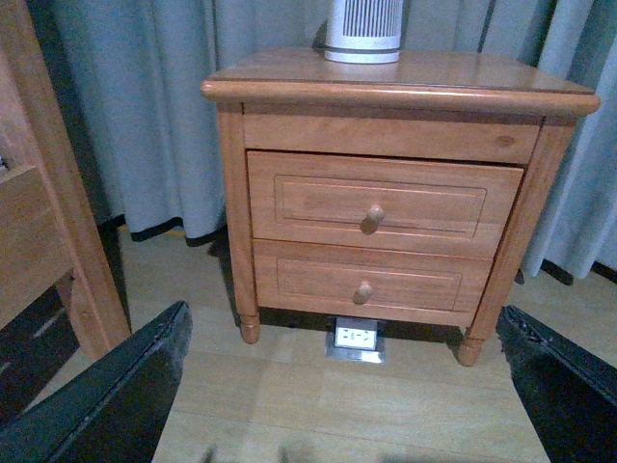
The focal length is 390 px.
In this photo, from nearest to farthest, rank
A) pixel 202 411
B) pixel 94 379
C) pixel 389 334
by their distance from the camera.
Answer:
1. pixel 94 379
2. pixel 202 411
3. pixel 389 334

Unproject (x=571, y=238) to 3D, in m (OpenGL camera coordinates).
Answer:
(0.594, -0.004, -0.862)

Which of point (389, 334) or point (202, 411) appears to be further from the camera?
point (389, 334)

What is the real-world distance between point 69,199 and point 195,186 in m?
0.42

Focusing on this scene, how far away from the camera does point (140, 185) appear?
928 millimetres

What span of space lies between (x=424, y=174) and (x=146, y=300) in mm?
649

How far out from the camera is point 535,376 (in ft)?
0.28

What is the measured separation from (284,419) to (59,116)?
0.54m

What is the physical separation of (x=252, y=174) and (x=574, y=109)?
0.39 metres

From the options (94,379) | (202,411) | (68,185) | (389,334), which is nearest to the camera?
(94,379)

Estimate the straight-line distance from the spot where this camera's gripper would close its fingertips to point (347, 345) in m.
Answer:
0.67

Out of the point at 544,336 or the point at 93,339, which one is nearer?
the point at 544,336

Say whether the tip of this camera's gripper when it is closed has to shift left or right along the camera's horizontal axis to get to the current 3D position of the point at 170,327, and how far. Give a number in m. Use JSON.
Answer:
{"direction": "left", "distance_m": 0.040}

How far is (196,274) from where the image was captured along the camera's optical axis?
91.4 centimetres

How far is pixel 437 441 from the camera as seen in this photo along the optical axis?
23.23 inches

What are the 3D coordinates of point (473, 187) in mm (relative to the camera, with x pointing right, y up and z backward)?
(214, 64, -495)

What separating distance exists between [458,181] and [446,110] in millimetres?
98

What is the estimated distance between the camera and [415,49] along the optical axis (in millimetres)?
737

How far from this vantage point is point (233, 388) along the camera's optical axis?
662mm

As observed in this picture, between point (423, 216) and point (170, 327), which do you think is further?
point (423, 216)

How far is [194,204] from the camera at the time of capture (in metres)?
0.95

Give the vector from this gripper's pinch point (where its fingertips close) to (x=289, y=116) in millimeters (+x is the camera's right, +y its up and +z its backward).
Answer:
(-32, 172, -377)

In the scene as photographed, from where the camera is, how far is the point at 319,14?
2.423 feet

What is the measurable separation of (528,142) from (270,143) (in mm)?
315

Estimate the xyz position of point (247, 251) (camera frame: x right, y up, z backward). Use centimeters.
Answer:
(-9.5, -2.2, -59.9)

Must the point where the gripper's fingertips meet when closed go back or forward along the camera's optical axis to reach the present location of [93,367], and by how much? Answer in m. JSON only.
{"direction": "back", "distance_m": 0.027}

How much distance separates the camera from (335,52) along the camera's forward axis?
23.85 inches
